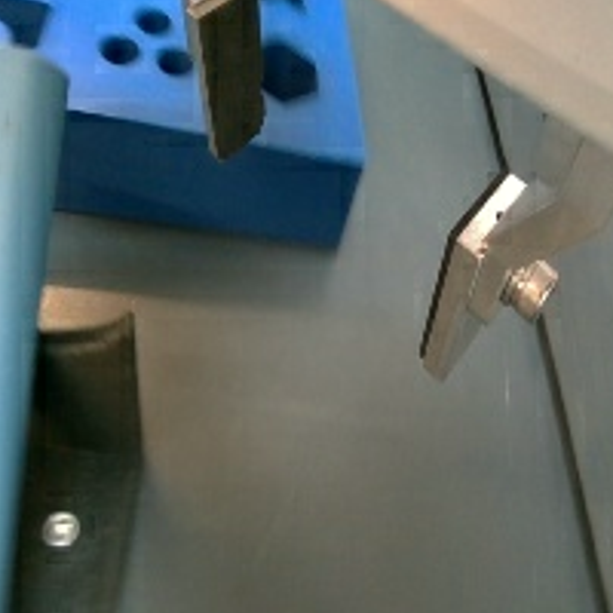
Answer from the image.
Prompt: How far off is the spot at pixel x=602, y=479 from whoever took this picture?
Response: That's 22.7 cm.

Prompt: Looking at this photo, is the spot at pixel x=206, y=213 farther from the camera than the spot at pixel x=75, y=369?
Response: Yes.

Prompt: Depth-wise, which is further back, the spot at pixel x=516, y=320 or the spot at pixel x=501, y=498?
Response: I'd go with the spot at pixel x=516, y=320.

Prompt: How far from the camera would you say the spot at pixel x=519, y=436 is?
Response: Depth: 24.6 cm.

